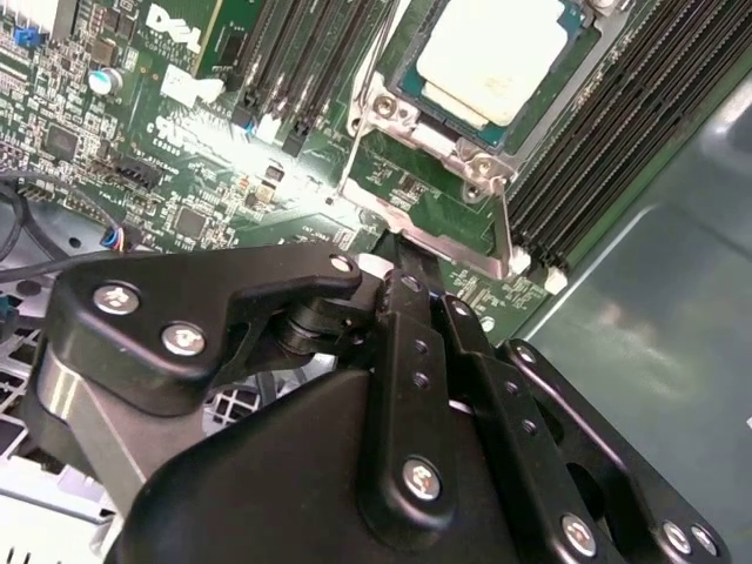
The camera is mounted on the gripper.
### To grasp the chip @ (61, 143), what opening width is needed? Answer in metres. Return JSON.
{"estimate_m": 0.012}

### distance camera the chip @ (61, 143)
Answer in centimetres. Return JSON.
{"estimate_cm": 18.9}

